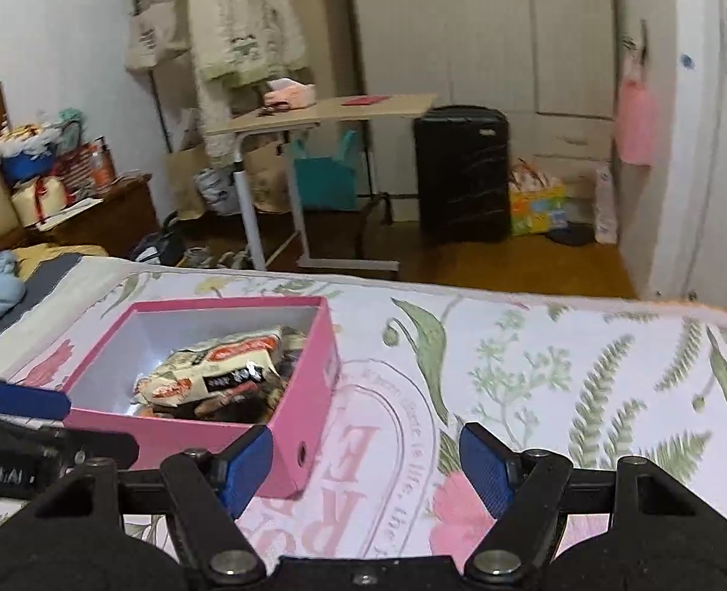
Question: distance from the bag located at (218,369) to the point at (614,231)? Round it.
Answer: 1.8 m

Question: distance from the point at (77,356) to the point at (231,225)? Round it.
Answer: 1.4 m

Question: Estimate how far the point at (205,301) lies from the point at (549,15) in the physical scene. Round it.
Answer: 1.7 m

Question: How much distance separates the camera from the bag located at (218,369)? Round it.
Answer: 0.4 m

